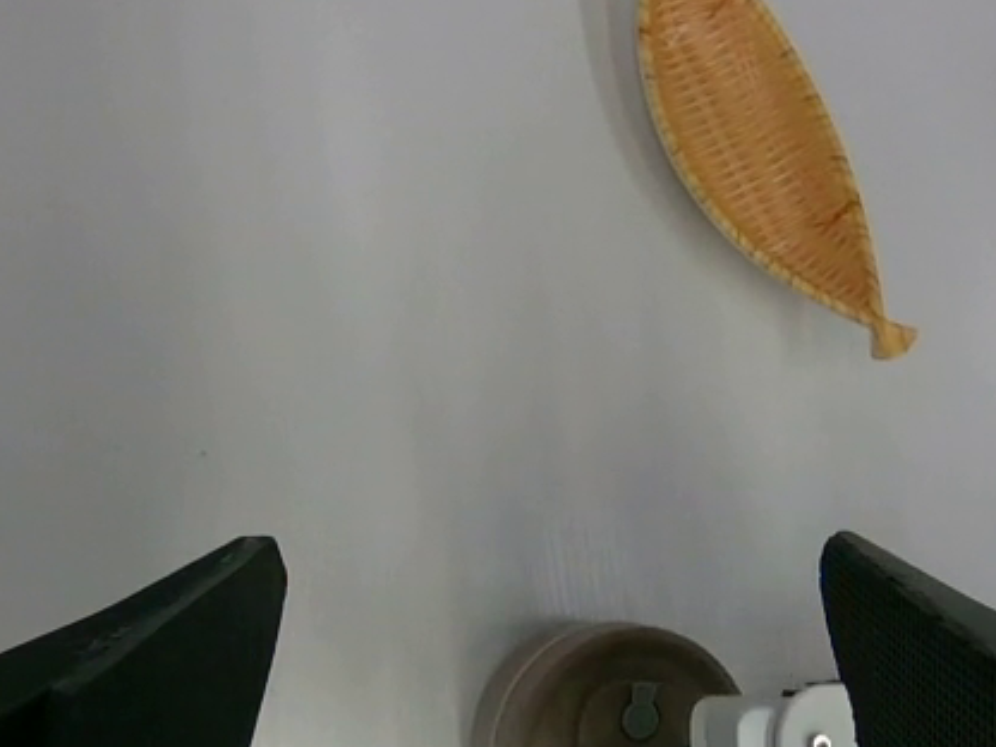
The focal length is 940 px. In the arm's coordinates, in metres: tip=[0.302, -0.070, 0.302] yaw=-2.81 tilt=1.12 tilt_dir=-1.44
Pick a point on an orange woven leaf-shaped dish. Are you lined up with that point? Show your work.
Orange woven leaf-shaped dish: at (745, 128)
Where the gripper would land if lowered straight down: (307, 604)
Error right in the picture ≈ 0.225 m
Error up in the picture ≈ 0.265 m
Picture right, in the arm's axes = (cos(yaw), sin(yaw)) = (cos(-2.81), sin(-2.81)) = (-0.946, -0.326)
Picture up, in the arm's axes = (-sin(yaw), cos(yaw)) = (0.326, -0.946)
Move = error right * picture right + error up * picture up = 0.225 * (-0.946, -0.326) + 0.265 * (0.326, -0.946) = (-0.126, -0.324) m
Target = tip + move = (0.302, -0.070) + (-0.126, -0.324) = (0.176, -0.394) m
Distance to move = sqrt((-0.126)^2 + (-0.324)^2) = 0.348 m
Lined up (within 0.02 m)? 0.348 >= 0.02, so no
